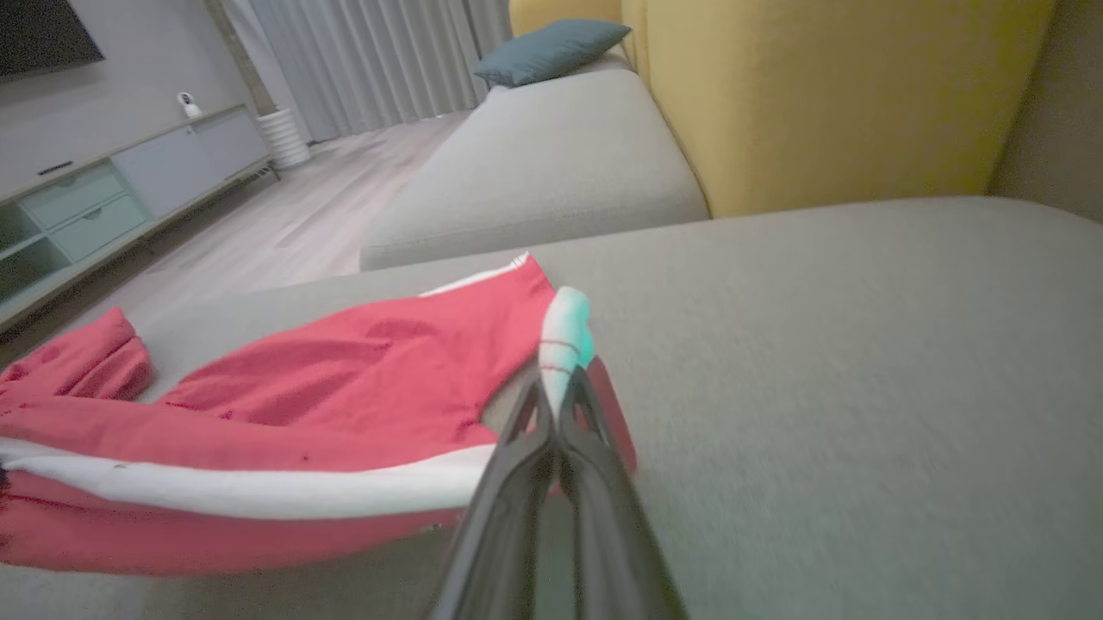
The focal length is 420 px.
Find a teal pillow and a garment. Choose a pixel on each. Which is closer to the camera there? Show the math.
Teal pillow: pixel (553, 50), depth: about 147.4 cm
Garment: pixel (273, 493), depth: about 15.1 cm
Depths: 15.1 < 147.4
Closer to the camera: garment
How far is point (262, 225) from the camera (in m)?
2.087
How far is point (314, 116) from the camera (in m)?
3.626
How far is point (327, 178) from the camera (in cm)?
258.1
